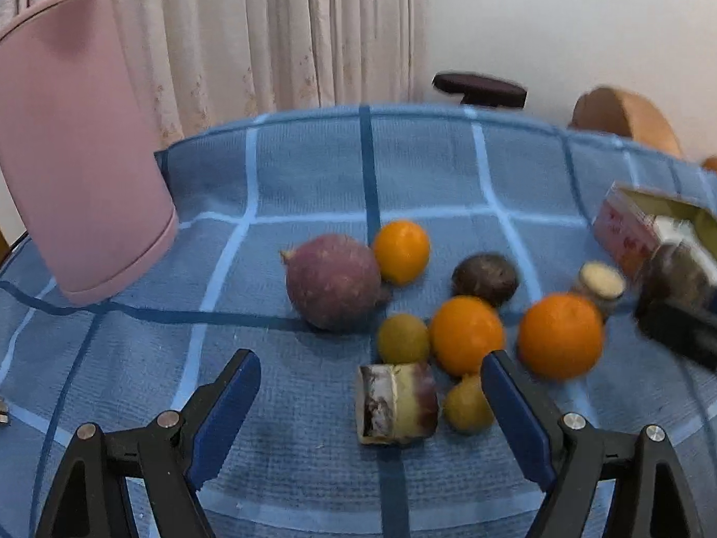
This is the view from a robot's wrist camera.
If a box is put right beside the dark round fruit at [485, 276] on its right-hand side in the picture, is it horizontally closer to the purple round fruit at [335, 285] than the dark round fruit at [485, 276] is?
No.

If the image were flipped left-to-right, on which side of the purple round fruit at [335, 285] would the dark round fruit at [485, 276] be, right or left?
Left.

